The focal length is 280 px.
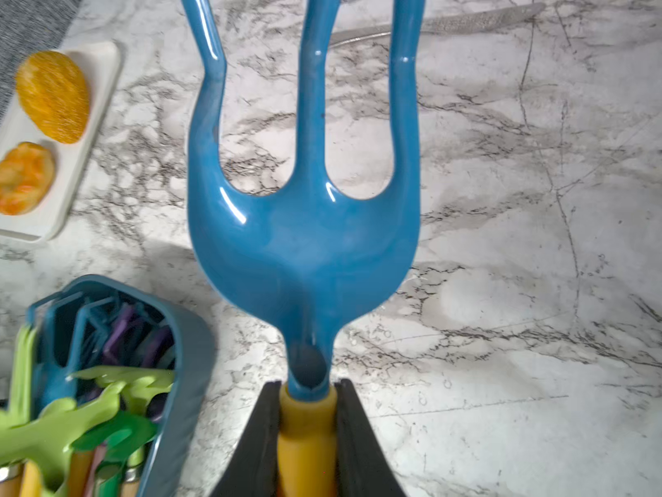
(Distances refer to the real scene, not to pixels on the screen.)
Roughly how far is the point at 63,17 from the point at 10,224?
40.7 centimetres

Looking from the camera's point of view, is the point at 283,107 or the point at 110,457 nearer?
the point at 110,457

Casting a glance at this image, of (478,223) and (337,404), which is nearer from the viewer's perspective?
(337,404)

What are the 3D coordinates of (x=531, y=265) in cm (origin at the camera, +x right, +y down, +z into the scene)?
(15.8, 1.2, 23.8)

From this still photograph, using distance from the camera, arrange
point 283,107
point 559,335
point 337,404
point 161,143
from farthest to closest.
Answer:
point 161,143 → point 283,107 → point 559,335 → point 337,404

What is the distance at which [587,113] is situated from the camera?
10.12 inches

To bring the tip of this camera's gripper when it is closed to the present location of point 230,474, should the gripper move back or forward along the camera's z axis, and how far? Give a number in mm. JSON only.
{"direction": "back", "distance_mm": 36}

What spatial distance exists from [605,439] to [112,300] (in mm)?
383

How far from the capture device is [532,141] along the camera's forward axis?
0.854ft

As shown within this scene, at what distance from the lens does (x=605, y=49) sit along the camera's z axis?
267 mm

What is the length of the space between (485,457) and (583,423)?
0.067 meters

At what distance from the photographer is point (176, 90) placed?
37.1cm

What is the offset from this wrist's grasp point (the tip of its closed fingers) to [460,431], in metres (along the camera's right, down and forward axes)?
(0.103, 0.078, 0.124)

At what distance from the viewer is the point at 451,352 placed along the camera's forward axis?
0.766ft

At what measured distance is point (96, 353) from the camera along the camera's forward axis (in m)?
0.212

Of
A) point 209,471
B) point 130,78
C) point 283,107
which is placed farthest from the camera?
point 130,78

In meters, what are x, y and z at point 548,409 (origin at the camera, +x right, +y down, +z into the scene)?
(0.152, 0.105, 0.215)

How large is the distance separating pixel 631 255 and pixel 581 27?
0.659ft

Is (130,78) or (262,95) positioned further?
(130,78)

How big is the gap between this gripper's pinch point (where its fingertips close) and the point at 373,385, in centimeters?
15.8

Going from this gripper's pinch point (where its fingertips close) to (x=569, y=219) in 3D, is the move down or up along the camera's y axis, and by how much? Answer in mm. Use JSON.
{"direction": "up", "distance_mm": 70}

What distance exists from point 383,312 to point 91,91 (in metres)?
0.535

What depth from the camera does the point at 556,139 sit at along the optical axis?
0.843 ft

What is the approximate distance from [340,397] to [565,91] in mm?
321

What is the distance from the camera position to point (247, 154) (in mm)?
320

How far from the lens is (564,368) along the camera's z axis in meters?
0.219

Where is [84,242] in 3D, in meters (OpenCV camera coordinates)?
(-0.329, -0.008, 0.340)
